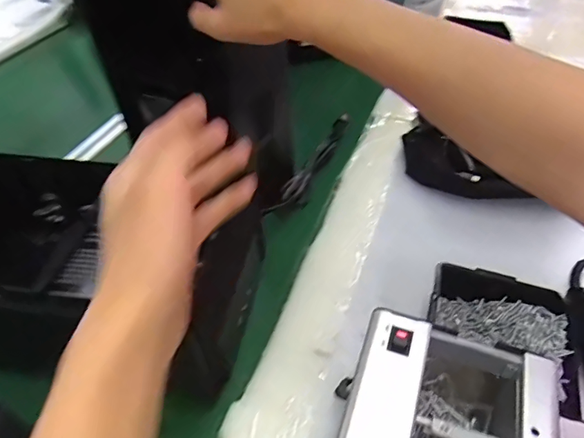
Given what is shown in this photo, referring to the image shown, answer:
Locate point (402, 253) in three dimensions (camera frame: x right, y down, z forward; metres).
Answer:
(0.135, 0.043, 0.551)

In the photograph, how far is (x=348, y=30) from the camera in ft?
0.902

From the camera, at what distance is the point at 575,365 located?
40.4 cm

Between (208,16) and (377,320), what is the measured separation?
0.840ft

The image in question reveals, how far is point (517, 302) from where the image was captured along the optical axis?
0.438 m

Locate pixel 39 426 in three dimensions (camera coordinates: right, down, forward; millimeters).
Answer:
(-93, 76, 166)

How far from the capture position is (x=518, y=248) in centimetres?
55.2

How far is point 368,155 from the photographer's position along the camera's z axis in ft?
2.164

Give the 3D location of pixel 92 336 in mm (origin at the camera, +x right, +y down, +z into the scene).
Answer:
(-82, 48, 186)

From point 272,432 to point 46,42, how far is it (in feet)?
3.075

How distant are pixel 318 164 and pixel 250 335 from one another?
0.295m

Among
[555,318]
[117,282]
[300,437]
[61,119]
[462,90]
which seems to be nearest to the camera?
[117,282]

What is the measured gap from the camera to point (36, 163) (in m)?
0.518

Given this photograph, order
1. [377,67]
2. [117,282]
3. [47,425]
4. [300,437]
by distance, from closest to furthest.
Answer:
[47,425], [117,282], [377,67], [300,437]

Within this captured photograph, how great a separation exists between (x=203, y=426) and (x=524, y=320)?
1.024ft

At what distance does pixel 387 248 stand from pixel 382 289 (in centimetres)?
5.8

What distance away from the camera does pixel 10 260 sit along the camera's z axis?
0.571 m

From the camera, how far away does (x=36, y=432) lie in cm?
16.6

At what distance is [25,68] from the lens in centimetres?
96.7

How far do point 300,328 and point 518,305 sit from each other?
8.43 inches

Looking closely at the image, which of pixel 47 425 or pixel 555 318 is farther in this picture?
pixel 555 318

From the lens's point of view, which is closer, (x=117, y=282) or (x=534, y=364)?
(x=117, y=282)

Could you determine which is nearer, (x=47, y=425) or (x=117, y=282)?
(x=47, y=425)
